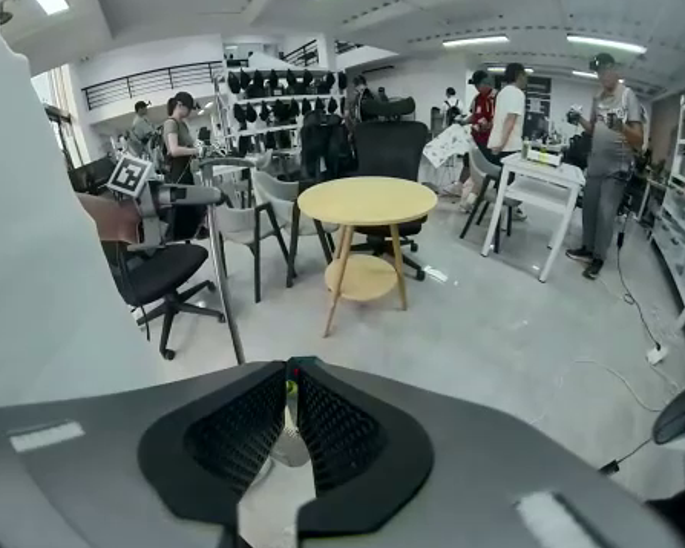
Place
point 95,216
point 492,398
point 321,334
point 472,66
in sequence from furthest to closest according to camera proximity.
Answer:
point 472,66
point 321,334
point 492,398
point 95,216

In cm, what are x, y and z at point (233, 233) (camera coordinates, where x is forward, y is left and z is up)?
(118.4, 60.6, 22.5)

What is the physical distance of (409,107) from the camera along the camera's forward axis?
1.301 m

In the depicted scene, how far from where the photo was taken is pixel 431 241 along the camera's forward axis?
2034 millimetres

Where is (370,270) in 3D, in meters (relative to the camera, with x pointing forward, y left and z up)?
(1.257, -0.149, 0.020)

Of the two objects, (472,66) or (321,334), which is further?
(472,66)

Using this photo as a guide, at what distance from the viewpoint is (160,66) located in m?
4.063

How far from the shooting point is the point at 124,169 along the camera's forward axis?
9.47 inches

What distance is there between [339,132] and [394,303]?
79.36 inches

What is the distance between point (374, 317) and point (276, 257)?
95.9 cm

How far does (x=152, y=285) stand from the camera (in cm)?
86.0

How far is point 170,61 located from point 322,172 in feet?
25.125

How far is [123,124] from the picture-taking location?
4124 millimetres

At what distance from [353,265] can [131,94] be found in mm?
8779

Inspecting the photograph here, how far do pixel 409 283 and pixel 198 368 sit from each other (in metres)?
1.377

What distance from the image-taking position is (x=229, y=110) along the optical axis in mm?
2274

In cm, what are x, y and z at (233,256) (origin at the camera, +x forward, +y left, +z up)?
(187.0, 94.9, 14.6)

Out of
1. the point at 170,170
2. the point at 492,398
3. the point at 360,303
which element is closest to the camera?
the point at 492,398

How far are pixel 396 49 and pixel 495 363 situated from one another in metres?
5.914

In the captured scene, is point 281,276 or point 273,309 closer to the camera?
point 273,309

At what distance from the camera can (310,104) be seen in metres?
2.819

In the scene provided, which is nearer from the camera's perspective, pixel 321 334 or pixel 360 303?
pixel 321 334

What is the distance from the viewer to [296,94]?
2.643 meters
